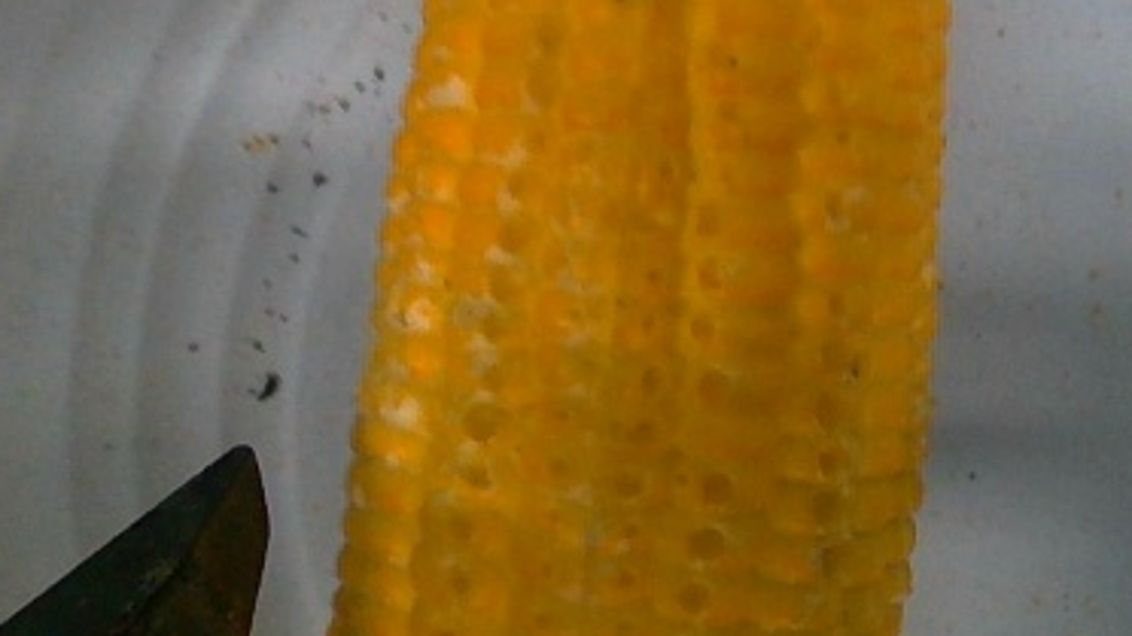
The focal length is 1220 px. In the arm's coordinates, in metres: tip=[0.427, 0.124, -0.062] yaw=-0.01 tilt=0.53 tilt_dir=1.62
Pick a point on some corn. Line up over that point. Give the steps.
Corn: pixel (637, 442)
Going straight down, the gripper lands at: (738, 478)
Offset right in the image ~ -0.008 m
Offset up in the image ~ 0.006 m
Image right, in the arm's axes = (cos(yaw), sin(yaw)) = (cos(-0.01), sin(-0.01)) = (1.000, -0.010)
Image up, in the arm's axes = (-sin(yaw), cos(yaw)) = (0.010, 1.000)
Move = offset right * image right + offset up * image up = -0.008 * (1.000, -0.010) + 0.006 * (0.010, 1.000) = (-0.008, 0.006) m
New position = tip + move = (0.427, 0.124) + (-0.008, 0.006) = (0.419, 0.130) m
Length of the move = sqrt((-0.008)**2 + 0.006**2) = 0.010 m
Lined up to begin with (within 0.02 m)? 0.010 < 0.02, so yes
